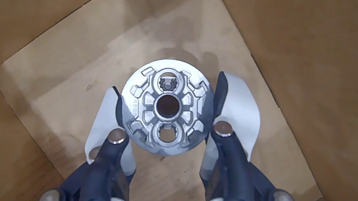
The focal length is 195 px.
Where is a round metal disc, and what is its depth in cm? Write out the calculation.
Position in the image: (187, 107)
Edge pixels: (167, 59), (167, 155)
Apparent size = 155 − 59 = 96 px
Real size ≈ 5.5 cm
Distance = focal length × real size ÷ apparent size = 195 × 5.5 ÷ 96 = 11.2 cm
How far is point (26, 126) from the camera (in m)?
0.178
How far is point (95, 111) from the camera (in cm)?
17.9
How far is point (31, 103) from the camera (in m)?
0.176
